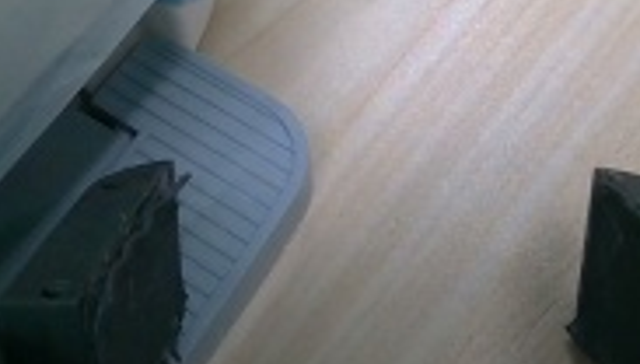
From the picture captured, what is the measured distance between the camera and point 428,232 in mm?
120

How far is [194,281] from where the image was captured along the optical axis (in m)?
0.113

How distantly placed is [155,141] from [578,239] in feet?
0.221

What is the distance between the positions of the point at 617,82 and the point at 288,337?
6.8cm

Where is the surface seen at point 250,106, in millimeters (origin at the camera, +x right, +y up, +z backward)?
(-11, 12, -122)

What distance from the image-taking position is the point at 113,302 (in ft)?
0.236

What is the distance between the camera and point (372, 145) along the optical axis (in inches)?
5.08

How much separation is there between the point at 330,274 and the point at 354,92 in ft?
0.111

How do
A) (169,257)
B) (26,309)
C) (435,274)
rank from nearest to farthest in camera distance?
(26,309) → (169,257) → (435,274)

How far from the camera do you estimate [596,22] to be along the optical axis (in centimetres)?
13.2

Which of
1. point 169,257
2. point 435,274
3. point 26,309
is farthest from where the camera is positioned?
point 435,274

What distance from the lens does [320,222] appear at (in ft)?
0.408

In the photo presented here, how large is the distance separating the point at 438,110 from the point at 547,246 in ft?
0.098

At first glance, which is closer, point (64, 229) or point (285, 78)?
point (64, 229)

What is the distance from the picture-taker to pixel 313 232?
0.124 metres

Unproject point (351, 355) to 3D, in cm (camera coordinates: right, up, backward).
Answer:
(0.5, -2.6, -11.4)

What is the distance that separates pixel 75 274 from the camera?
71mm

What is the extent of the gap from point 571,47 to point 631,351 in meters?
0.064

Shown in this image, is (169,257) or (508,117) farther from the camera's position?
(508,117)

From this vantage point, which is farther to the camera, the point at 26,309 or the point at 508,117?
the point at 508,117

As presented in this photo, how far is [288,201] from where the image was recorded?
0.383 feet

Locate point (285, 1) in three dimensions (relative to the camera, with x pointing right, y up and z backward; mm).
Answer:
(-7, 35, -146)
